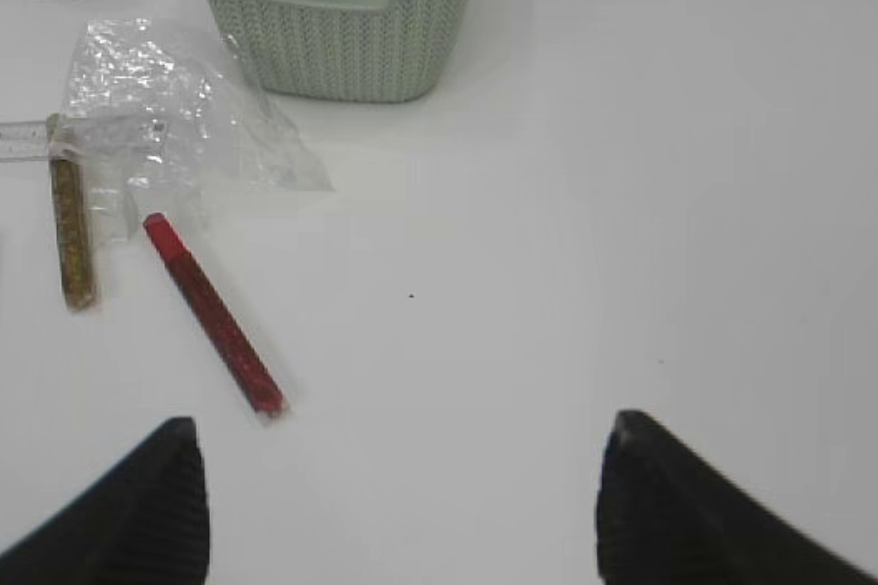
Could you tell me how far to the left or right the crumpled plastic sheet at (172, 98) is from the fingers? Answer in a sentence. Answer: I'd say 12.7 centimeters left.
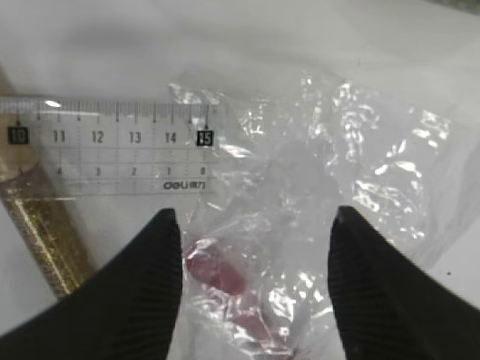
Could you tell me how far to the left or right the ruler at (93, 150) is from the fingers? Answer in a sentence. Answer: I'd say 4.5 centimeters left.
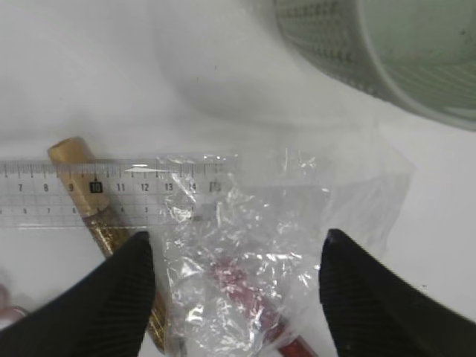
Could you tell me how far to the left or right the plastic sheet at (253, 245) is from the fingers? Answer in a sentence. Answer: I'd say 1.0 centimeters right.
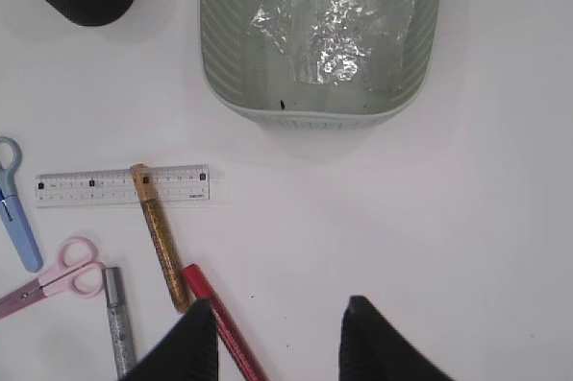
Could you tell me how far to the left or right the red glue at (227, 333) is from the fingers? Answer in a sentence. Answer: I'd say 3.7 centimeters left.
